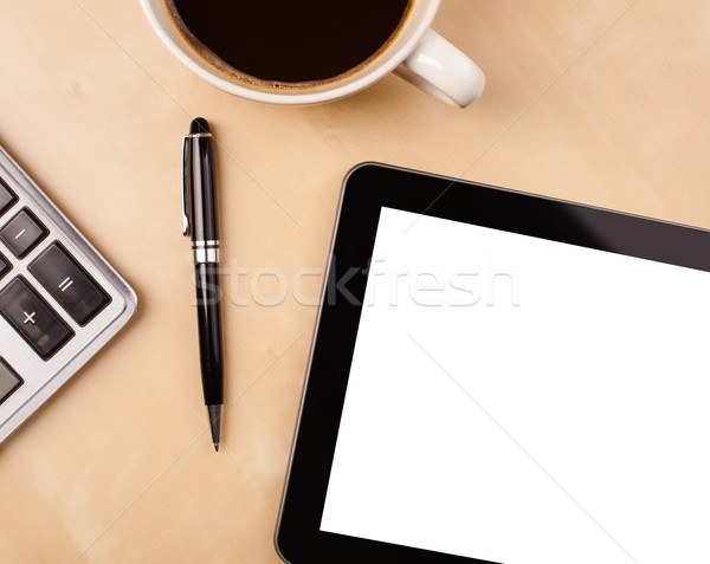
Any idea how wide the pen clip at x=186, y=186 is?
0.003m
Quick check: width of the black pen at x=204, y=259?
0.010m
Actual length of the pen clip at x=186, y=186, please.
0.042m
